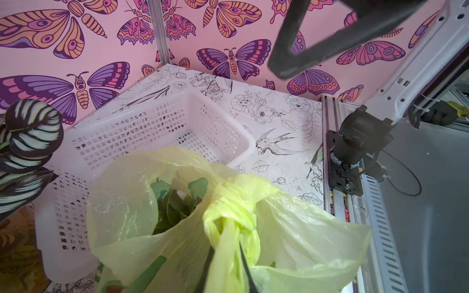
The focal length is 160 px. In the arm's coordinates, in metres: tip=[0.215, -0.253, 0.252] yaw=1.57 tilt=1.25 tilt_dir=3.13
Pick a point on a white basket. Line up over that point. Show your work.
White basket: pixel (184, 120)
Spot straight below the gripper: (222, 288)
Error right in the image ≈ -0.121 m
Error up in the image ≈ 0.358 m
Image right, in the arm's axes = (cos(yaw), sin(yaw)) = (cos(1.57), sin(1.57)) = (0.001, 1.000)
Image up, in the arm's axes = (-sin(yaw), cos(yaw)) = (-1.000, 0.001)
Move = error right · image right + error up · image up = -0.121 · (0.001, 1.000) + 0.358 · (-1.000, 0.001) = (-0.358, -0.121) m
Target = tip + move = (0.215, -0.253) + (-0.358, -0.121) = (-0.143, -0.374) m
Distance to move = √((-0.358)² + (-0.121)²) = 0.378 m
Lined up already (within 0.02 m)? 0.378 ≥ 0.02, so no
